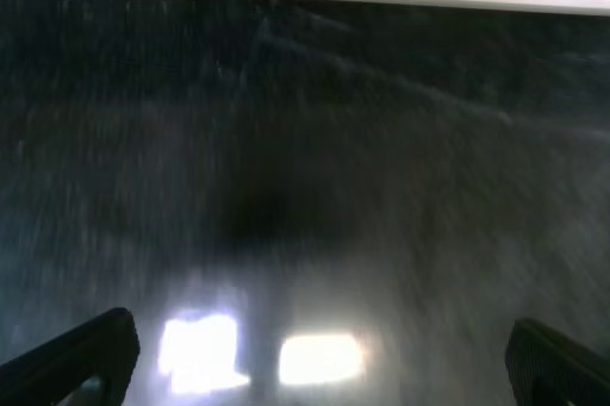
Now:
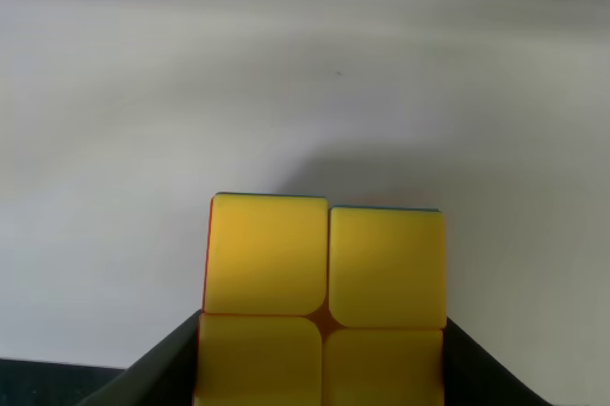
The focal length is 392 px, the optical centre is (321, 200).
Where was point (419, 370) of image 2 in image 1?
moved
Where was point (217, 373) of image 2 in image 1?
moved
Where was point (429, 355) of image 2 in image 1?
moved
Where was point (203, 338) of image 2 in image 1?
on the gripper
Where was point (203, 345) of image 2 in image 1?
on the gripper
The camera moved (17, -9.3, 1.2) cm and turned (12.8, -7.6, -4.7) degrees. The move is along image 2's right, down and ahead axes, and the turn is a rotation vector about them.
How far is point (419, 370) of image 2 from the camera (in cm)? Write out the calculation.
In image 1: it moved, so can't triangulate
Depth by eye ≈ 8.1 cm
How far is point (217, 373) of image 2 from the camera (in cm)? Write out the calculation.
In image 1: it moved, so can't triangulate
Depth by eye ≈ 7.8 cm
